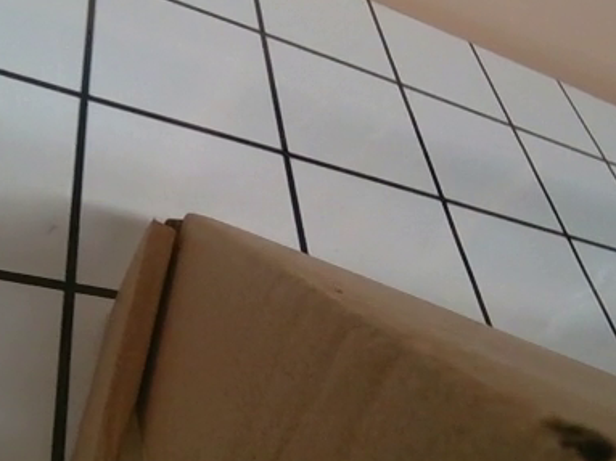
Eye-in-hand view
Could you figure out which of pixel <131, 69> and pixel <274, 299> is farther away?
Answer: pixel <131, 69>
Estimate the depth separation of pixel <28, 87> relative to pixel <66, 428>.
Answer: approx. 0.077 meters
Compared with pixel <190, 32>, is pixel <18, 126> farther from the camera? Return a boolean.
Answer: false
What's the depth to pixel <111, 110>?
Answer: approx. 0.272 meters
